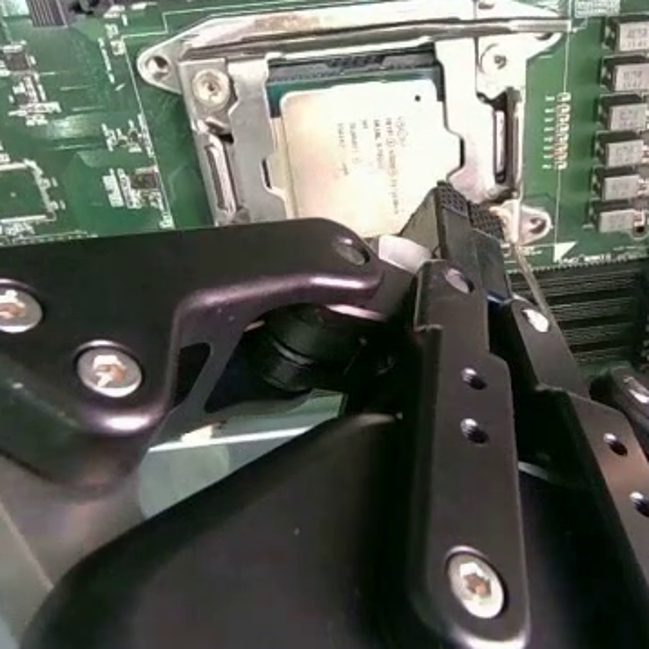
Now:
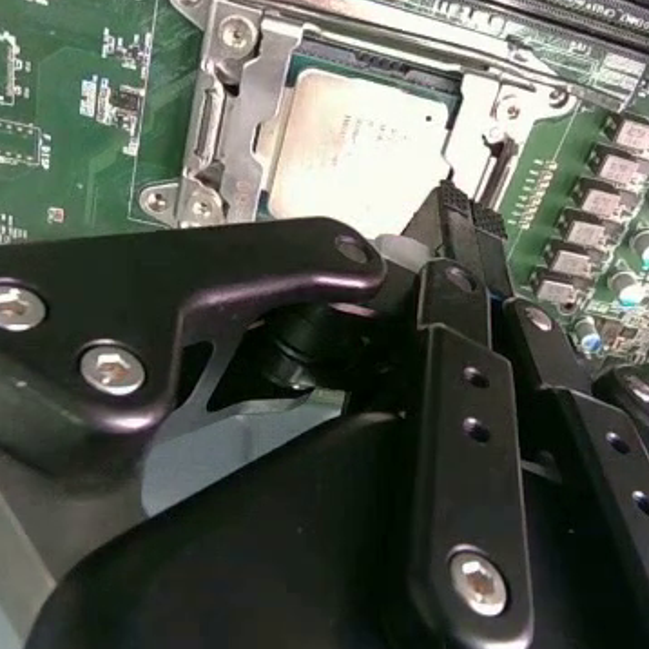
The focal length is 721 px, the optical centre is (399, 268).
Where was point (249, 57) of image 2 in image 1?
[229, 103]
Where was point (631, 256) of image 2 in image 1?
out of view
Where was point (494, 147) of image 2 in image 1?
[495, 101]
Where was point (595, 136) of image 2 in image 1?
[599, 52]
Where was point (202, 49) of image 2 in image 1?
[188, 112]
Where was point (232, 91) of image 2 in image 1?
[229, 139]
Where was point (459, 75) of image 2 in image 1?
[431, 45]
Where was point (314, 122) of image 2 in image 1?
[312, 141]
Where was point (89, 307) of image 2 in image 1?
on the gripper
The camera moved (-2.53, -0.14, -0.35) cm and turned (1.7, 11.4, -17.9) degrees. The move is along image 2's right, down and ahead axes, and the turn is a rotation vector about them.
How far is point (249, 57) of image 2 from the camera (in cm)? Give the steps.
Same point in image 1: (229, 103)
Lens distortion: small
Without the rotation = (229, 103) rotated by (-1.7, -11.4, 17.9) degrees = (133, 46)
Disparity in x = 133 - 249 = -116 px
Pixels from centre = 133 - 399 = -266 px
Depth = (focal length × move right - pixels from centre × move ahead) / disparity = (721 × (-2.53) - (-266) × (-0.35)) / (-116) = (-1824.13 - 93.1) / (-116) = -1917.23 / (-116) = 16.5 cm
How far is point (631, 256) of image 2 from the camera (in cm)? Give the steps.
Same point in image 1: out of view, so can't triangulate
Depth ≈ 21.6 cm
